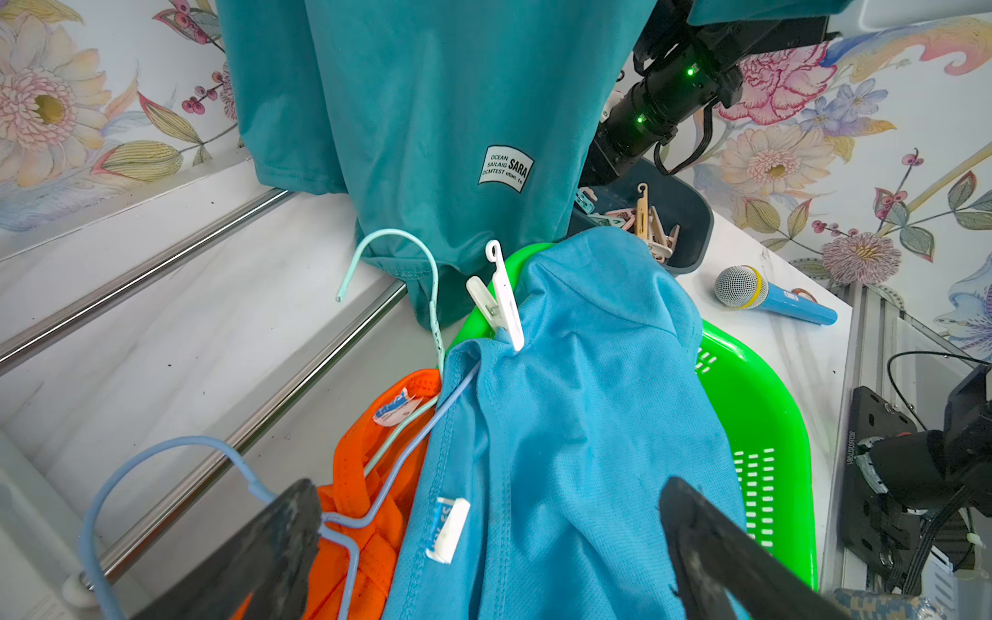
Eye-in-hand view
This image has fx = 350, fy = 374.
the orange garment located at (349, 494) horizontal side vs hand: left
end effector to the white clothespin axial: 0.156m
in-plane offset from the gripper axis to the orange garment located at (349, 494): 0.066m left, 0.059m down
